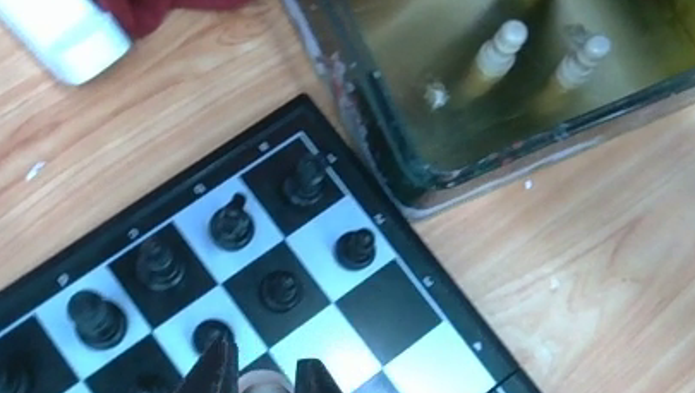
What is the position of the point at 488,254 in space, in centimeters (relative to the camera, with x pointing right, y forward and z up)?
(5.9, 32.3, -2.6)

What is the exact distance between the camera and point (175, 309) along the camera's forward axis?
274mm

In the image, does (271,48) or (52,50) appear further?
(271,48)

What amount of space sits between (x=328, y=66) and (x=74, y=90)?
0.109m

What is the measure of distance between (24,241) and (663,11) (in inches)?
12.09

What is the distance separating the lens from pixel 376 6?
13.73 inches

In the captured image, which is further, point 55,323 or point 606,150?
point 606,150

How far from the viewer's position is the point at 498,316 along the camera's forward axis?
1.031 ft

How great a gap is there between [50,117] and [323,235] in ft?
0.416

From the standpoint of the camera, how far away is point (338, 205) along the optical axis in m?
0.301

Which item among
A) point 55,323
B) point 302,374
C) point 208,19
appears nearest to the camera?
point 302,374

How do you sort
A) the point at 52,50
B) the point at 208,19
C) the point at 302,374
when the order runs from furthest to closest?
the point at 208,19 → the point at 52,50 → the point at 302,374

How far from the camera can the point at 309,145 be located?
0.307 metres

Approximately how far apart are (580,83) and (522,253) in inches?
3.24

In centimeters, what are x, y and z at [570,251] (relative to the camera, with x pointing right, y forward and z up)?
(9.5, 33.0, -2.5)

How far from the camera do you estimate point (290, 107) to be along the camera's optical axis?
312 mm

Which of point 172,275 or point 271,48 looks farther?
point 271,48

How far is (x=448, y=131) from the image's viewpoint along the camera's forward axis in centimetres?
33.4

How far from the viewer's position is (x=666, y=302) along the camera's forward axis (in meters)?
0.330

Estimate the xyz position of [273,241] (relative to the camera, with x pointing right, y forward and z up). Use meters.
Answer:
(-0.030, 0.291, -0.018)

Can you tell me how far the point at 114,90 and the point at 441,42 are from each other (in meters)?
0.147

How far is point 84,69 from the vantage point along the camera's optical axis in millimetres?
293

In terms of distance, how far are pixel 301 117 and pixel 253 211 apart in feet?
0.150
